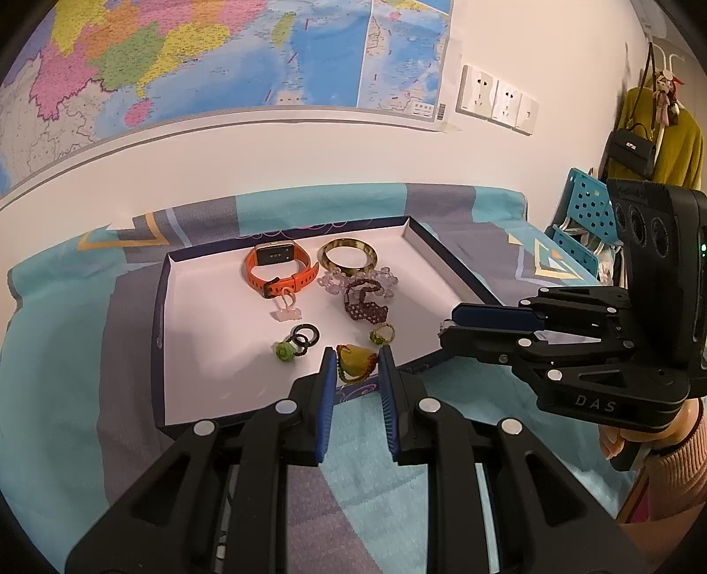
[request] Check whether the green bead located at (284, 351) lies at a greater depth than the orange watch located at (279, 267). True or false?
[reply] false
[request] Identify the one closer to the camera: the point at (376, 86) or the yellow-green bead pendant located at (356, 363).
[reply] the yellow-green bead pendant located at (356, 363)
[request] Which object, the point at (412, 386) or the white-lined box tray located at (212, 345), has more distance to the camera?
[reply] the white-lined box tray located at (212, 345)
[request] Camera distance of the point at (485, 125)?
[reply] 39.8 centimeters
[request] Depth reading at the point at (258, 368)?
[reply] 19.2 centimeters
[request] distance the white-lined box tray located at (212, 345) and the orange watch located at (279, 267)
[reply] 11.2 centimeters
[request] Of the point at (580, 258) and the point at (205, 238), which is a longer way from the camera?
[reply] the point at (580, 258)
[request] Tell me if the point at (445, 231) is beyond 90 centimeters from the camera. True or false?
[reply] false
